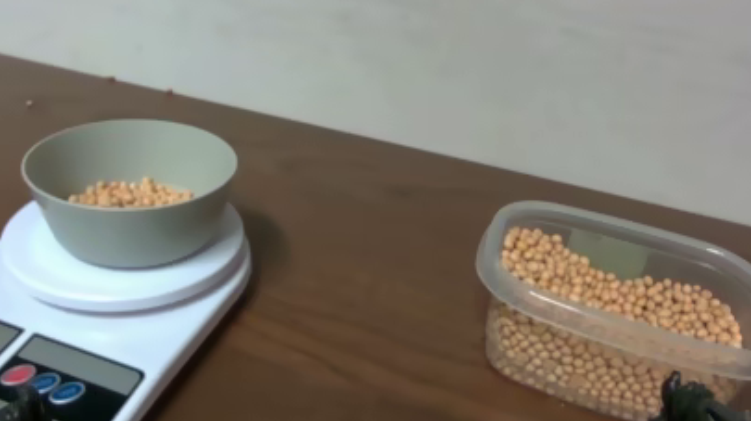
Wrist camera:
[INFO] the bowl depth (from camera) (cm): 38.8
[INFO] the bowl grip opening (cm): 9.8
